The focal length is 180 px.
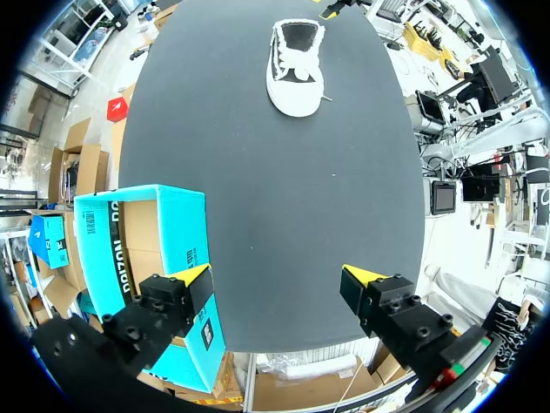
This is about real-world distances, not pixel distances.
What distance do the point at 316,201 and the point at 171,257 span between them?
0.241m

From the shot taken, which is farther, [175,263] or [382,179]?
[382,179]

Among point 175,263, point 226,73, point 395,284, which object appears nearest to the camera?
point 395,284

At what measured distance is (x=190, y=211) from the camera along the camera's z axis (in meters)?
0.249

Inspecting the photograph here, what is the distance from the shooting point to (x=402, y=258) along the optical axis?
322mm

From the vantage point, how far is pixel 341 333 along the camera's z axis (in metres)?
0.325

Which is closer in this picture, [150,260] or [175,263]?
[175,263]

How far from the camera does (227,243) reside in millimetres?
315

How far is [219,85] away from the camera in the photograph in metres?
0.306

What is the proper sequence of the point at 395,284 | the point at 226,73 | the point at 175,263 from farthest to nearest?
the point at 226,73, the point at 175,263, the point at 395,284

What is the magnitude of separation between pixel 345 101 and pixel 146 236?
491 mm

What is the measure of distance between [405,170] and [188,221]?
422 mm

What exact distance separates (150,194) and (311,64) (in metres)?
0.322

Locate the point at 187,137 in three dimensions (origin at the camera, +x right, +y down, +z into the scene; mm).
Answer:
(-169, -132, 309)

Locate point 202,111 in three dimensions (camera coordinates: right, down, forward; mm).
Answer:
(-144, -187, 307)

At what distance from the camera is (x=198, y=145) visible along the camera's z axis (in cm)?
31.0

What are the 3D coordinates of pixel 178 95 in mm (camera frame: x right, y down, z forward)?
(-209, -239, 305)

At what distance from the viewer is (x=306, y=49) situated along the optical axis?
219 millimetres

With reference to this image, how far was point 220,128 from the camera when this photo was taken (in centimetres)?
30.9

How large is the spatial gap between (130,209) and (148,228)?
2.52 inches

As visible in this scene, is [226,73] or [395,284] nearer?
[395,284]

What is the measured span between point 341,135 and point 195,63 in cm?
37.1

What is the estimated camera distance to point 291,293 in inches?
12.58
